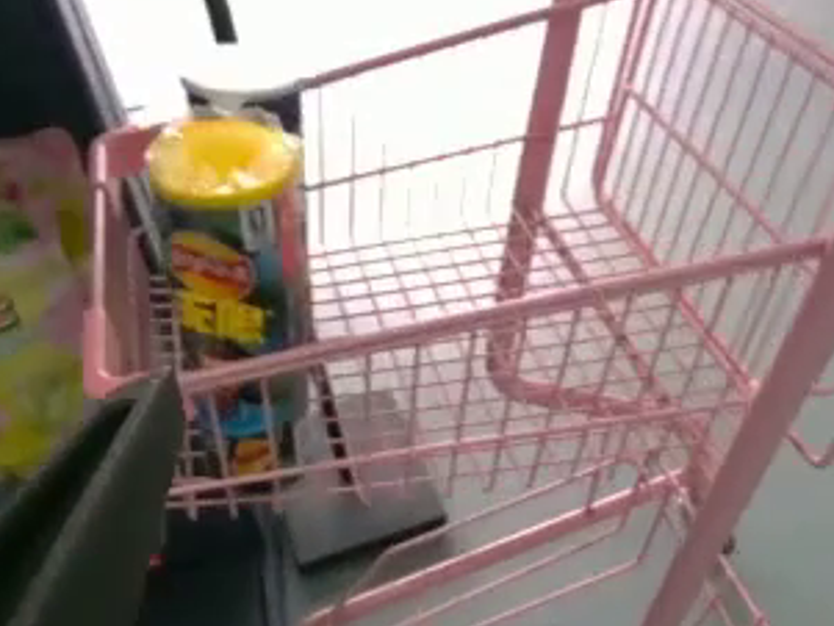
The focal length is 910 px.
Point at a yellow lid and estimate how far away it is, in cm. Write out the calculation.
Position in the image: (223, 159)
Edges: (148, 164), (297, 164)
Size in pixels = 297 - 148 = 149 px
Actual size ≈ 6.8 cm
Distance from the camera = focal length × actual size / size in pixels = 910 × 6.8 / 149 = 41.5 cm
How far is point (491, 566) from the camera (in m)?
1.208
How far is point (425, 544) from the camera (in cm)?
131.6
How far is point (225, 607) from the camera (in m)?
1.051
